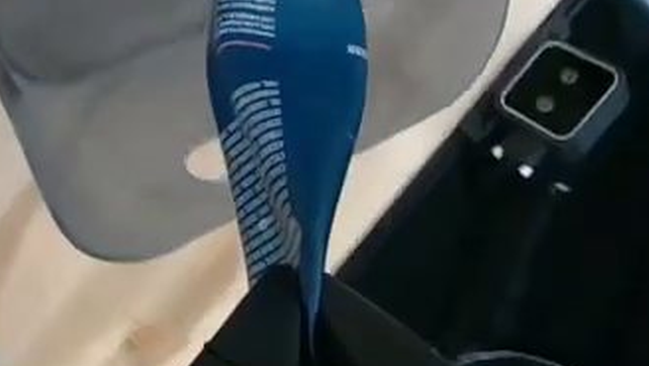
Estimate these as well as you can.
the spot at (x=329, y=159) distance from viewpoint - 10.9 centimetres.
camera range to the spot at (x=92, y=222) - 23.9 centimetres.
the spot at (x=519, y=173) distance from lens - 34.5 centimetres.
